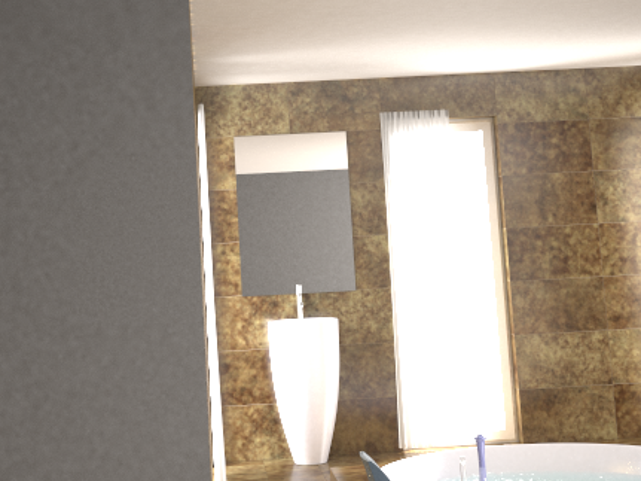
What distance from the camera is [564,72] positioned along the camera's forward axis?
29.4 ft

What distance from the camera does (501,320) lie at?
29.5 ft

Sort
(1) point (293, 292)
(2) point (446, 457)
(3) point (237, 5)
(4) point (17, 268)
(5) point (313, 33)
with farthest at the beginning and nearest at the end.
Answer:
1. (1) point (293, 292)
2. (2) point (446, 457)
3. (5) point (313, 33)
4. (3) point (237, 5)
5. (4) point (17, 268)

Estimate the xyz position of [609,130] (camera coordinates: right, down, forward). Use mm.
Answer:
(1986, -774, 8985)

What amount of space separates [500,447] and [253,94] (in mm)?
2876

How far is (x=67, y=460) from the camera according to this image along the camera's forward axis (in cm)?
487

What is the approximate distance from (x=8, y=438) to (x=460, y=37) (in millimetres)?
3653

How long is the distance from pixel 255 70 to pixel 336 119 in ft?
2.95

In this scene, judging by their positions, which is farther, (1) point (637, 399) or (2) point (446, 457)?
(1) point (637, 399)

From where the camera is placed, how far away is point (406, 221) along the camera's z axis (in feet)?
29.0

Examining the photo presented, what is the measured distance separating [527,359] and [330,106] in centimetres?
215

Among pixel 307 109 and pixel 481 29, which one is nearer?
pixel 481 29

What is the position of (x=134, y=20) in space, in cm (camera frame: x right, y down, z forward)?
(-72, -85, 490)

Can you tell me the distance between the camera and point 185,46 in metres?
4.92

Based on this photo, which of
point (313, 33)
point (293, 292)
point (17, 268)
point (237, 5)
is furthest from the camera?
point (293, 292)

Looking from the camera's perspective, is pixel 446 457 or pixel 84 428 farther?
pixel 446 457

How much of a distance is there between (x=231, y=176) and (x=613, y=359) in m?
2.85

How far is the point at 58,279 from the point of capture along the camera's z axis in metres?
4.87

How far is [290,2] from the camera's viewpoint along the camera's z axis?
5.91 m

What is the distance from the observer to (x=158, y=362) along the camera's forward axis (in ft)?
16.1

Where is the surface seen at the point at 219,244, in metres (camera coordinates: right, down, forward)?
(-0.69, 0.02, 8.73)

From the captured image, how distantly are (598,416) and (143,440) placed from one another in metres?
4.79

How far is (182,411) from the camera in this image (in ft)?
16.1
